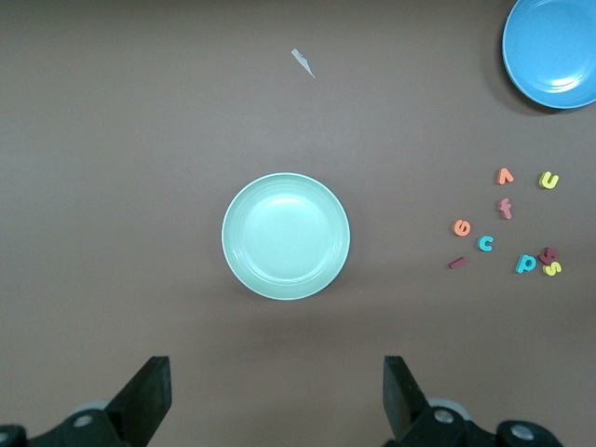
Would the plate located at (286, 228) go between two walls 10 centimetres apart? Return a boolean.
False
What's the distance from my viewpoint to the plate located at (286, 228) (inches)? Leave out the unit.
22.5
